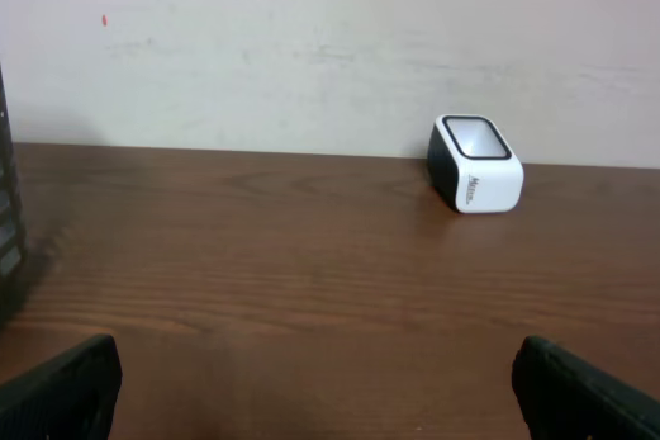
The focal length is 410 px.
Query: Measure the width of the white barcode scanner from the image. Use centimeters. Tell me briefly.
Result: Around 11.3 centimetres across.
Query: Tell me the distance from the camera to the white barcode scanner. Use centimeters. Tell me briefly.
Result: Close to 47.5 centimetres.
